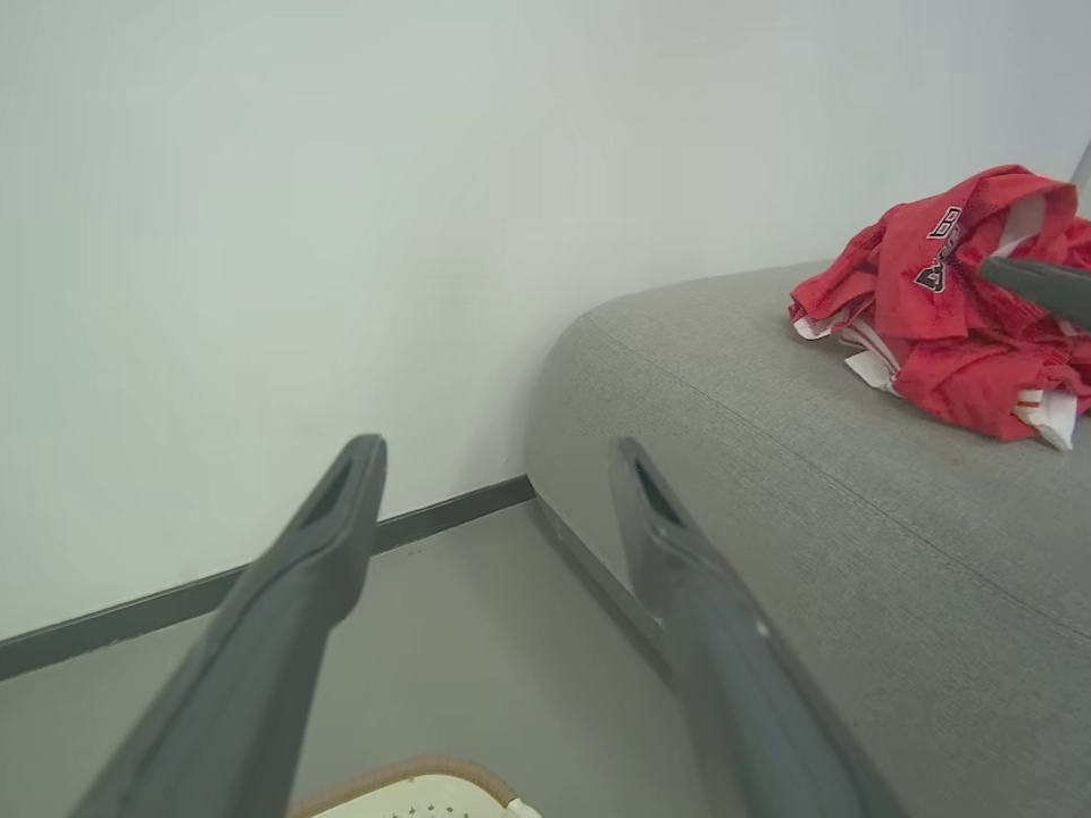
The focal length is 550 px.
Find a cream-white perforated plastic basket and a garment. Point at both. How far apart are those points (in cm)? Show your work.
Cream-white perforated plastic basket: at (436, 785), depth: about 38.6 cm
Garment: at (972, 353), depth: about 39.1 cm
Gap across the image: about 49.6 cm
Depth gap = 39.1 - 38.6 = 0.5 cm
Total distance = sqrt(gap across the image^2 + depth gap^2) = sqrt(49.6^2 + 0.5^2) = 49.6 cm
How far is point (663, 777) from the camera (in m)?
0.53
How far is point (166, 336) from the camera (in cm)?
47.0
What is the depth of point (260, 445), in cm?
56.8
